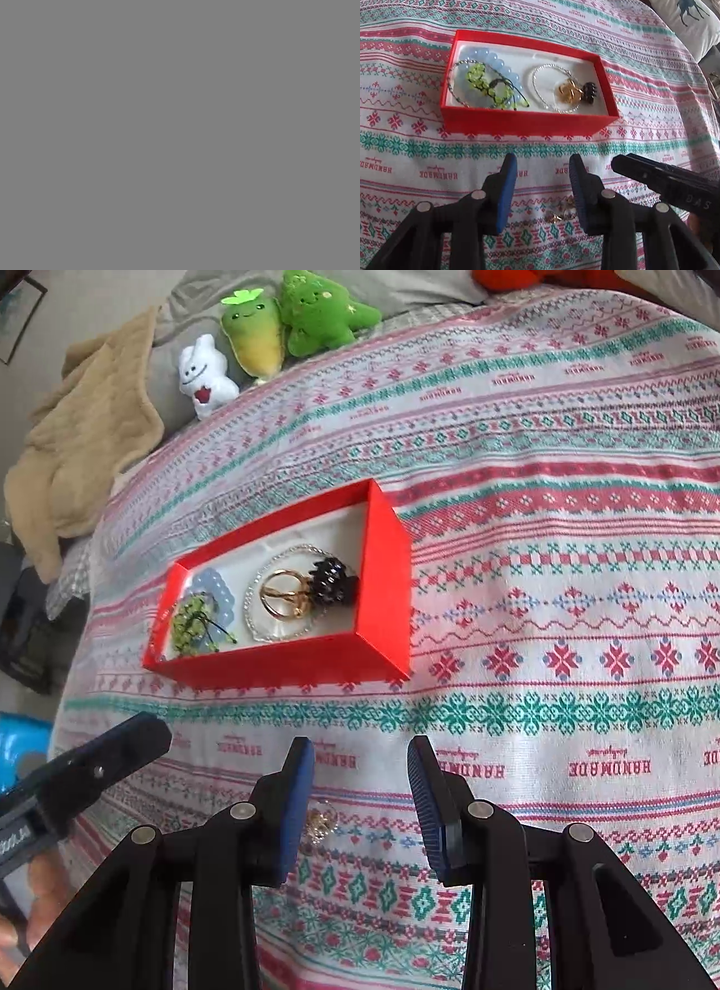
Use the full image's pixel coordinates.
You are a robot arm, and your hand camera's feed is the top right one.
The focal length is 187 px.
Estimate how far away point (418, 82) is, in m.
0.172
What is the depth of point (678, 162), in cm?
27.8
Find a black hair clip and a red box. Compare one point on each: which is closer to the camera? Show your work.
Black hair clip: at (587, 93), depth: about 20.0 cm
Red box: at (519, 122), depth: about 16.7 cm
Depths: 16.7 < 20.0
Closer: red box
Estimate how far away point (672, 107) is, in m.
0.345
